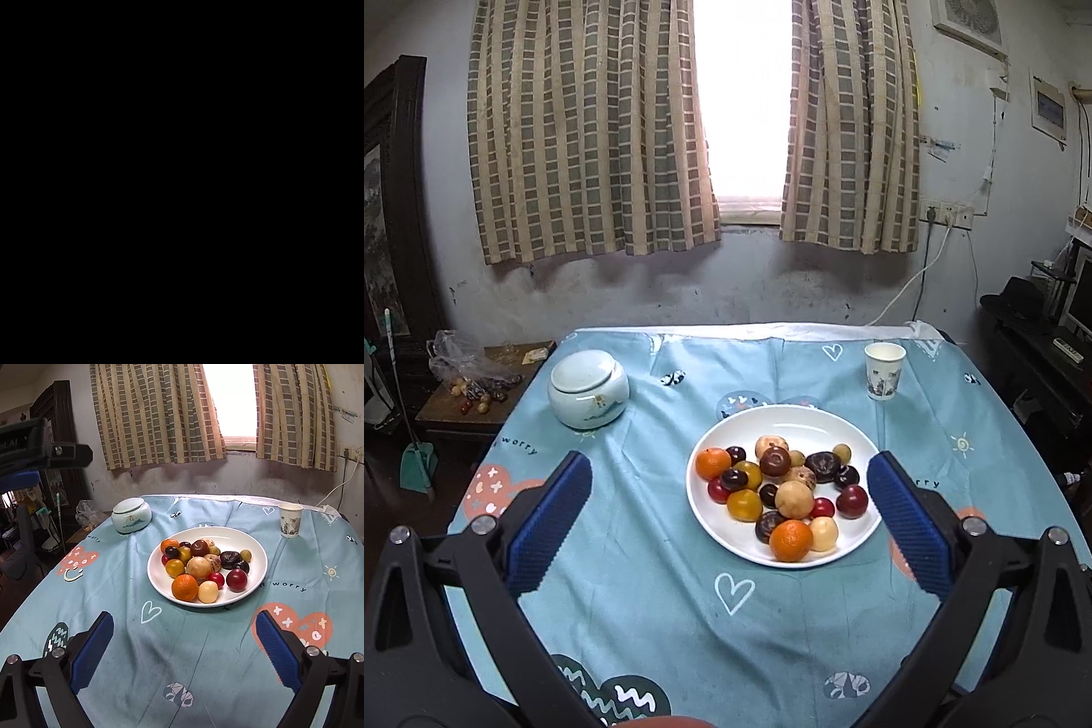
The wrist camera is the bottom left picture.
direct distance the white plate at (x=258, y=576)–the paper cup at (x=290, y=520): 0.203 m
the lidded ceramic jar at (x=132, y=515) breadth: 0.132 m
range to the lidded ceramic jar at (x=132, y=515): 0.543 m
